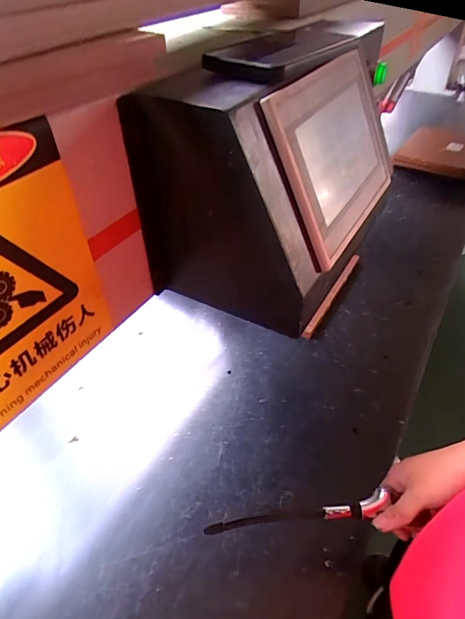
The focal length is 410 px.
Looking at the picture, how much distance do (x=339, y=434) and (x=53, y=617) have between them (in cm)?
45.0

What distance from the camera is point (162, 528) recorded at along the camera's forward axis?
54.8 centimetres

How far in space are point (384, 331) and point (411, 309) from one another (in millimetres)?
110

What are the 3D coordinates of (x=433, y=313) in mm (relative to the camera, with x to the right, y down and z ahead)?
(447, 9, 915)

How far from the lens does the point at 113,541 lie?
21.19 inches

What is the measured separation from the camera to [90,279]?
0.339 meters

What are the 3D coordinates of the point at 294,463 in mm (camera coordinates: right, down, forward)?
(93, 232, 619)

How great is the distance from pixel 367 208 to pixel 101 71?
0.307 meters

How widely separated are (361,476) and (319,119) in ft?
1.614

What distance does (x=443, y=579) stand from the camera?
329 mm

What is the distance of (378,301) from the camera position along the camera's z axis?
3.081 ft

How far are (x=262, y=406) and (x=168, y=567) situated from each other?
0.906 ft

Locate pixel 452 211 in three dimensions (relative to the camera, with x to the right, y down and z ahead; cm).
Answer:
(70.3, -31.2, 131.2)

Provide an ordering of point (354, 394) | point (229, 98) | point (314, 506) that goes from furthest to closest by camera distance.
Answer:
1. point (354, 394)
2. point (314, 506)
3. point (229, 98)

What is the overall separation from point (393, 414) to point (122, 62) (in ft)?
2.115

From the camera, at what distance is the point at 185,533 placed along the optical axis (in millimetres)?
542

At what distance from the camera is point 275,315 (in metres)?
0.375

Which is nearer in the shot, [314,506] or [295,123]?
[295,123]

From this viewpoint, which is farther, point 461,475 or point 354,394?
point 354,394

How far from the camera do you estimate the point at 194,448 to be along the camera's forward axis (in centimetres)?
64.1

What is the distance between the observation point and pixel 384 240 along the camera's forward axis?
1192 millimetres

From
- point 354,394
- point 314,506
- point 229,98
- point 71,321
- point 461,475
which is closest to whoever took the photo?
point 229,98

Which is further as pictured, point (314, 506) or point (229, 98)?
point (314, 506)
